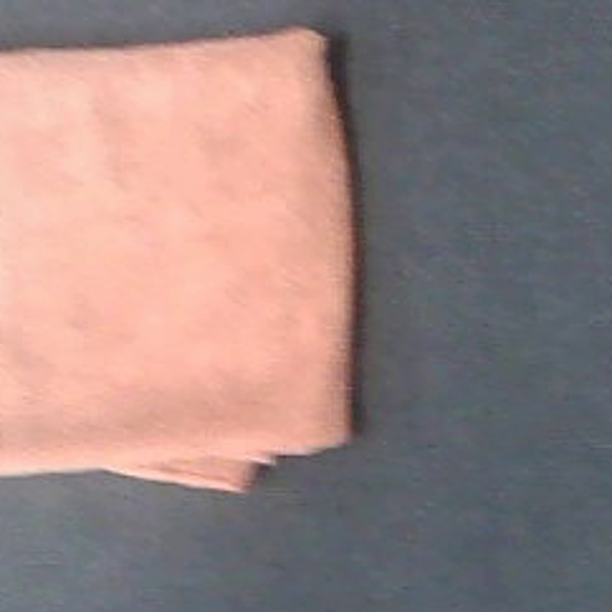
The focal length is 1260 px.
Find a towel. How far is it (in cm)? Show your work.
Location: (110, 254)
Opposite edges: (108, 49), (108, 471)
Size in pixels = 471 - 49 = 422 px
Real size ≈ 15.1 cm
Distance = focal length · real size / size in pixels = 1260 · 15.1 / 422 = 45.1 cm
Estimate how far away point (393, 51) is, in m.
0.434
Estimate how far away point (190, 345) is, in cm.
44.0
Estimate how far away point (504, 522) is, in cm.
41.7
